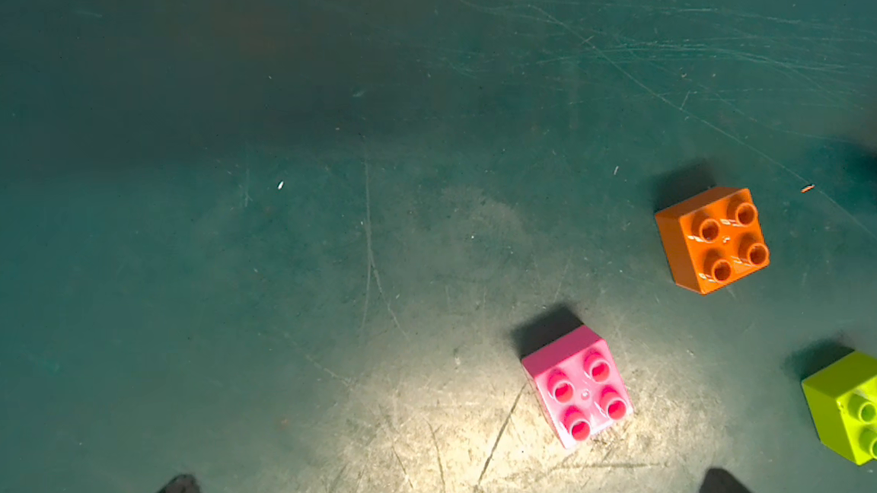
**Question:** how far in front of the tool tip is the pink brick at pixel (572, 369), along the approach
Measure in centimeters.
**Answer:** 8.1

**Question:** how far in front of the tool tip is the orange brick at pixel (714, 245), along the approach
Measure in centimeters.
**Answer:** 10.5

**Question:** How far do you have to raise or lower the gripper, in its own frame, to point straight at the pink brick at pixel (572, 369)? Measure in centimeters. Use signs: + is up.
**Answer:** -6.2

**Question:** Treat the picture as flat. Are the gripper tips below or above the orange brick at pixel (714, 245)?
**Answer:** Below

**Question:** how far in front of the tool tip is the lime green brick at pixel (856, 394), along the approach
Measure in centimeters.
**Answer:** 9.1

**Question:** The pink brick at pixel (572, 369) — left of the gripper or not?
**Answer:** No

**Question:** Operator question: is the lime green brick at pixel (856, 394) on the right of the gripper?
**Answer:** Yes

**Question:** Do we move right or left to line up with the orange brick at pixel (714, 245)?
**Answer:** right

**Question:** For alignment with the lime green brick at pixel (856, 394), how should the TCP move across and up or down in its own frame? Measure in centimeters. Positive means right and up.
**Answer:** [17.2, -8.7]

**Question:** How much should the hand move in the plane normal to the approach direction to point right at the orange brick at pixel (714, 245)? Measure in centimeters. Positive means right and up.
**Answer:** [10.3, -2.6]

